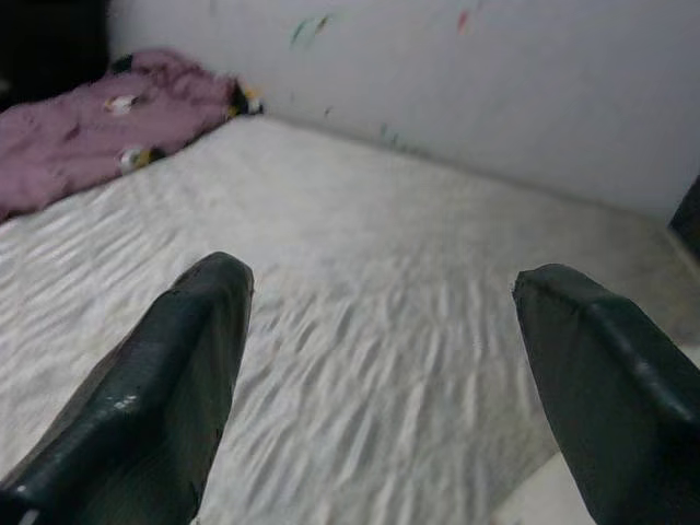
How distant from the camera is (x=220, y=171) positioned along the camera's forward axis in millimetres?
1030

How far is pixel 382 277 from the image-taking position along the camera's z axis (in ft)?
2.585

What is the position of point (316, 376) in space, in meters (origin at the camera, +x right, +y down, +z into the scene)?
(-0.043, 0.153, 0.579)

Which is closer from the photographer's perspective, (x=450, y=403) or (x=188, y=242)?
(x=450, y=403)

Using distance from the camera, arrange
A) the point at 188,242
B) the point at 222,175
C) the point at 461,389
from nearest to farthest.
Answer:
the point at 461,389 → the point at 188,242 → the point at 222,175

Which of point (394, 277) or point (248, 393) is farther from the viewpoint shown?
point (394, 277)

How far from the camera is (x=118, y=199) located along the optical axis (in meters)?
0.864

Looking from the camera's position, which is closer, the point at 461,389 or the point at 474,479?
the point at 474,479

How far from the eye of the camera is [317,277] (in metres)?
0.756

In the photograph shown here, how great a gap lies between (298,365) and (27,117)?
3.068ft

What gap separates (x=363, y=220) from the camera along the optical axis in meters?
0.946

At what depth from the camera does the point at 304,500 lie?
447mm

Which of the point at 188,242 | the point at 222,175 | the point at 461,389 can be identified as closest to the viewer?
the point at 461,389

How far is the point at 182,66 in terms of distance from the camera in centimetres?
135.3

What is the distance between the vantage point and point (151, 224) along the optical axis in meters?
0.810

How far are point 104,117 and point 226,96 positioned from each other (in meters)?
0.339

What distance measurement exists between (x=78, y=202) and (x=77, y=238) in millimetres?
125

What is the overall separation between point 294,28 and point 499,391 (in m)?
1.120

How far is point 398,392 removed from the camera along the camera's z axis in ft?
1.911

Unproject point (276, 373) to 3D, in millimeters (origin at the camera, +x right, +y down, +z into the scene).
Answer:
(-94, 147, 573)

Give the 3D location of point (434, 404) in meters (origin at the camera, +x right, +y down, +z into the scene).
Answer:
(0.110, 0.187, 0.575)

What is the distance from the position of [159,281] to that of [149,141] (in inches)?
19.46

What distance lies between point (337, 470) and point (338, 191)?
2.238ft
